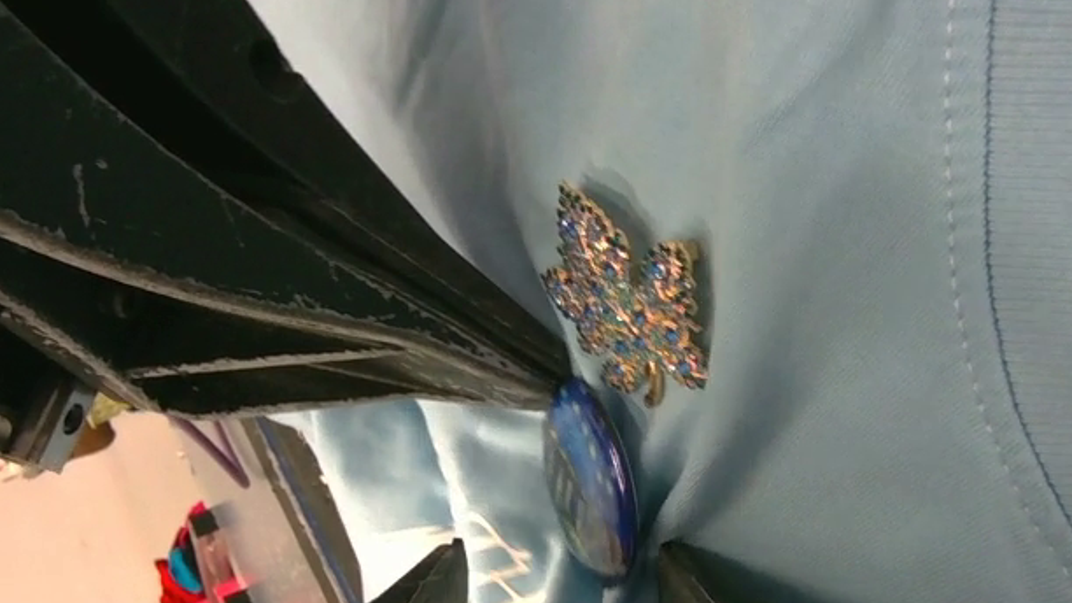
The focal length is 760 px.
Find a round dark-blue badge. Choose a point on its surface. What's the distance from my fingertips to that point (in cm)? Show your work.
Where the fingertips would meet: at (562, 557), depth ≈ 14.6 cm
Round dark-blue badge: at (589, 474), depth ≈ 13.9 cm
Ahead = object depth - fingertip depth = 13.9 - 14.6 = -0.7 cm
Right of the fingertips ≈ 0.5 cm
Down from the fingertips ≈ -1.7 cm
Straight-line distance = sqrt(ahead^2 + right^2 + down^2) = sqrt((-0.7)^2 + 0.5^2 + (-1.7)^2) = 1.9 cm
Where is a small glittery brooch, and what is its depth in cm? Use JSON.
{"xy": [629, 305], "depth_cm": 12.4}
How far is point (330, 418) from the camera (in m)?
0.20
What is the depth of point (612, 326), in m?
0.13
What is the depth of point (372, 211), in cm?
11.9
